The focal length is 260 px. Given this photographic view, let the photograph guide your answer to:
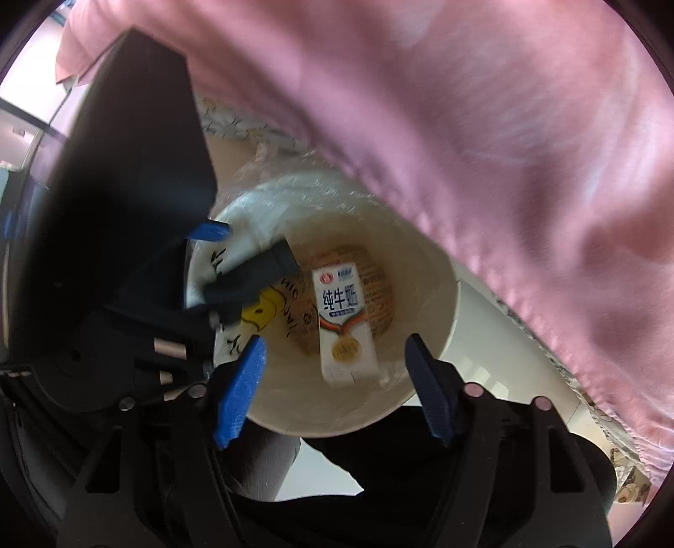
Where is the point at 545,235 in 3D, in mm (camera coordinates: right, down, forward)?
(67, -13, 61)

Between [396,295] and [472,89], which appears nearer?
[472,89]

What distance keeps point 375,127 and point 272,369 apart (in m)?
0.29

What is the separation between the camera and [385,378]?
0.23 meters

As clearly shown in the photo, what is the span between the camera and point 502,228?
75mm

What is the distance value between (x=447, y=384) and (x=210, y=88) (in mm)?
173

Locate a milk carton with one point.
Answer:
[343,324]

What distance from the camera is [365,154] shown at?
0.09 metres

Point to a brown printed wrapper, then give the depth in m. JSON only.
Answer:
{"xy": [379, 290], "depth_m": 0.446}

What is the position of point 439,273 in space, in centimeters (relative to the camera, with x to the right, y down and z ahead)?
(9.2, -0.3, 21.4)

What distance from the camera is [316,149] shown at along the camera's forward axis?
0.10 meters

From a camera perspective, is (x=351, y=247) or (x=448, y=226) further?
(x=351, y=247)

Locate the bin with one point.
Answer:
[410,309]

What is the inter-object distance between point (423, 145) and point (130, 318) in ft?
0.41

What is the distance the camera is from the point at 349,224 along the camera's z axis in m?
0.33

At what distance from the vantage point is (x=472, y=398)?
0.222 ft

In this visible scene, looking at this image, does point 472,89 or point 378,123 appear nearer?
point 472,89

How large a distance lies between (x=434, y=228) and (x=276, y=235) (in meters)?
0.23

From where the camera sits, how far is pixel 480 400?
0.215 feet

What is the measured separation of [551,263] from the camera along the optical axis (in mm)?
67
